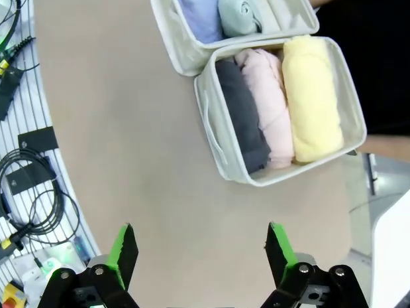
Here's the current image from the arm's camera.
the dark grey towel seen at (242, 116) distance from lens (millimetres): 399
lens-to-point at (43, 84) distance (millimetres): 398
3D dist the dark grey towel seen at (242, 116) to the point at (82, 252) (millimetres): 527
range the point at (19, 127) to the point at (259, 50) (millimetres): 618
the point at (43, 84) → the point at (146, 301) length (millimetres): 513
shallower of the point at (19, 127) and the point at (259, 50): point at (259, 50)
the point at (141, 267) depth estimate (millimetres): 449
distance camera to the point at (82, 252) (millimetres): 544
